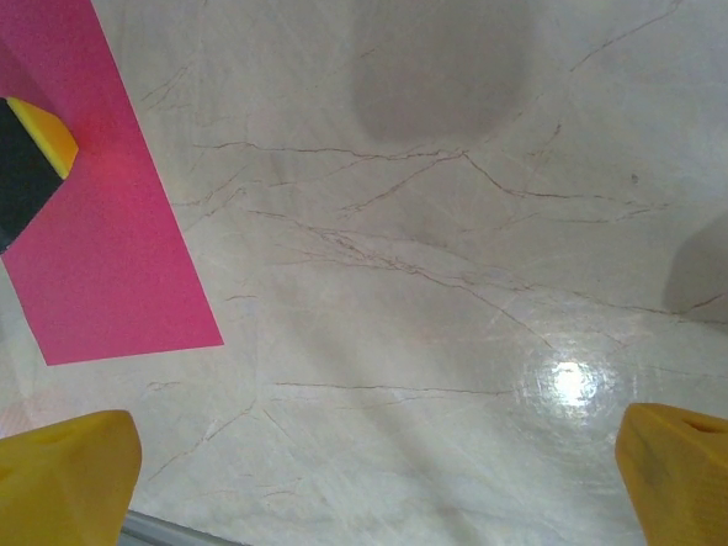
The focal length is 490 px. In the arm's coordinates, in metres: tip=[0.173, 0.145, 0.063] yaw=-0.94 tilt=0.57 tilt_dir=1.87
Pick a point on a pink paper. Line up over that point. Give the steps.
Pink paper: pixel (101, 271)
Spot straight below the gripper: (477, 327)
Offset right in the image ≈ -0.197 m
Offset up in the image ≈ -0.016 m, ignoring height (the point only appears above the landing spot because of the viewpoint)
Image right, in the arm's axes = (cos(yaw), sin(yaw)) = (cos(-0.94), sin(-0.94)) = (0.590, -0.808)
Image up, in the arm's axes = (-sin(yaw), cos(yaw)) = (0.808, 0.590)
Move = offset right × image right + offset up × image up = -0.197 × (0.590, -0.808) + (-0.016) × (0.808, 0.590) = (-0.129, 0.150) m
Goal = tip + move = (0.173, 0.145) + (-0.129, 0.150) = (0.044, 0.295) m
Distance to move = √((-0.129)² + 0.150²) = 0.198 m
Lined up already (within 0.02 m)? 0.198 ≥ 0.02, so no
